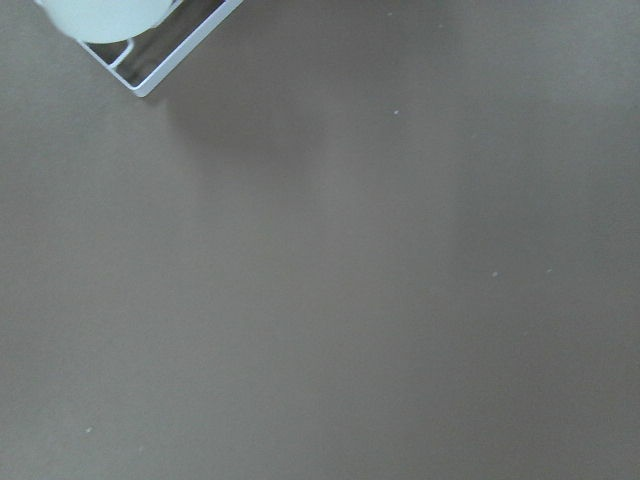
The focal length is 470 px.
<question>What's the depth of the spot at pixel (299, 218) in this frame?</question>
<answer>approx. 32.9 centimetres</answer>
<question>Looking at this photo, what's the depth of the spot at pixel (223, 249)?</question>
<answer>approx. 32.5 centimetres</answer>
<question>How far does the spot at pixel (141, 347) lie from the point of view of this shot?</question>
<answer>approx. 31.7 centimetres</answer>
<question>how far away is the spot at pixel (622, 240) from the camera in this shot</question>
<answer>approx. 33.2 centimetres</answer>
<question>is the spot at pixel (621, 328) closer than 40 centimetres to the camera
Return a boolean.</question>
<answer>true</answer>
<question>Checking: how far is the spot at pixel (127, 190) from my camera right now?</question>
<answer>approx. 32.6 centimetres</answer>
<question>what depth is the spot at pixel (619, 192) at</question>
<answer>approx. 33.6 centimetres</answer>
